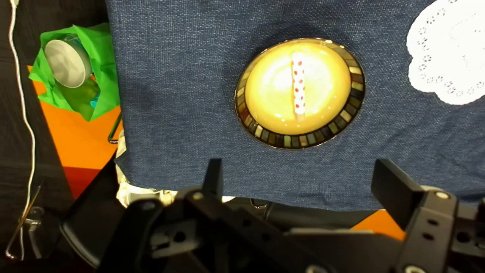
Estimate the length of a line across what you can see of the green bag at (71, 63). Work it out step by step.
True span ≈ 29.1 cm
Edges: (66, 28), (78, 112)
Span in the image = sqrt((78 - 66)^2 + (112 - 28)^2) = 85 px
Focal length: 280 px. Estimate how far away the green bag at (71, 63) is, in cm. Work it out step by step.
Distance from the camera = focal length * true span / span in the image = 280 * 29.1 / 85 = 95.9 cm
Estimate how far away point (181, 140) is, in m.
0.534
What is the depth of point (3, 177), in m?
1.615
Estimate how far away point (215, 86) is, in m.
0.467
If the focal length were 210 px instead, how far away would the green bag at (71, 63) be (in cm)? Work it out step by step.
Distance from the camera = focal length * true span / span in the image = 210 * 29.1 / 85 = 71.9 cm
